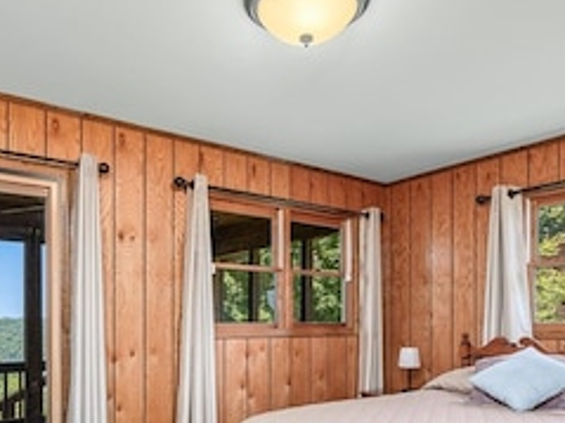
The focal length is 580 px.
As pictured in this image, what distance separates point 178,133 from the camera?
4181 millimetres

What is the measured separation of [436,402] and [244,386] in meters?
1.59

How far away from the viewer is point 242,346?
14.3 feet

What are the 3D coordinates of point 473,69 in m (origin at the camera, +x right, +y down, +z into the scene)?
(0.99, -0.69, 3.24)

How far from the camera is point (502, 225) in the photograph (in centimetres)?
432

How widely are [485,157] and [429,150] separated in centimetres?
51

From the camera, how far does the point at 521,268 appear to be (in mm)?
4235

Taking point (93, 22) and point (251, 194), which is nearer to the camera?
point (93, 22)

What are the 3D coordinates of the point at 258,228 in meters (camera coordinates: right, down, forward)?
(-0.20, 0.18, 4.81)

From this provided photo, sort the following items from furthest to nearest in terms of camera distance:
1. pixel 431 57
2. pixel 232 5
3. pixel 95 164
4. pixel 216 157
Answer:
1. pixel 216 157
2. pixel 95 164
3. pixel 431 57
4. pixel 232 5

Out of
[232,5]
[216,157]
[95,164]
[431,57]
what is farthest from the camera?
[216,157]

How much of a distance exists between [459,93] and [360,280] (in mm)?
2056

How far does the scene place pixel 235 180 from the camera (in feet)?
14.8

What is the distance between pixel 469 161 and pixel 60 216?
314 cm

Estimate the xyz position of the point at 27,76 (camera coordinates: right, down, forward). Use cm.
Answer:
(-138, -68, 328)

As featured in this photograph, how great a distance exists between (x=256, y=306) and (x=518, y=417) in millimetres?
2301

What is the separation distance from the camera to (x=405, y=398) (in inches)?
139

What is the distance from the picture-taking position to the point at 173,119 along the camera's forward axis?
3910mm

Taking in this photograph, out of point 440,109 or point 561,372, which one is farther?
point 440,109

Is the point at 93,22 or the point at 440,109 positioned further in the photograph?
the point at 440,109

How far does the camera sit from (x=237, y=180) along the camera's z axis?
4.54 meters

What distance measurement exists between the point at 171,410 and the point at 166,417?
0.20 feet

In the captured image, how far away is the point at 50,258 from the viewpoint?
3.56 meters
